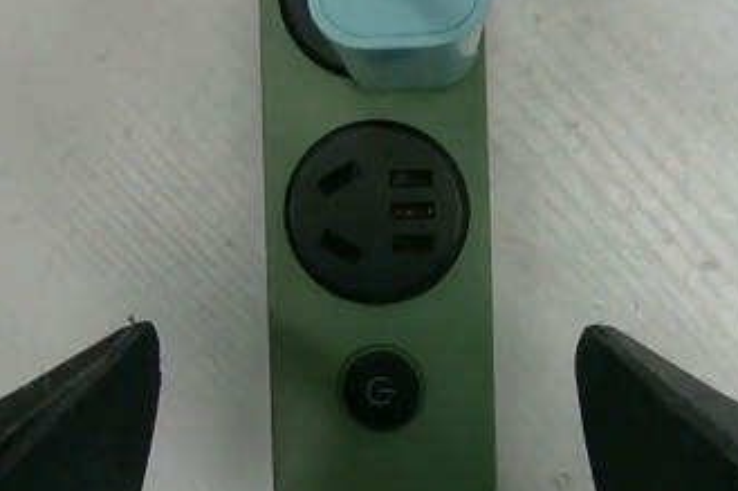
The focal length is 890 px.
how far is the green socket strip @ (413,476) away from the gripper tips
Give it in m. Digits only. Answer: 0.038
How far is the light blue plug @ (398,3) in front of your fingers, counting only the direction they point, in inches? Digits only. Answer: 1.1
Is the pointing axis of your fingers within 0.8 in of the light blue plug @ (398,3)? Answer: no
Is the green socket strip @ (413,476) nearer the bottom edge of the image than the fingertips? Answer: yes
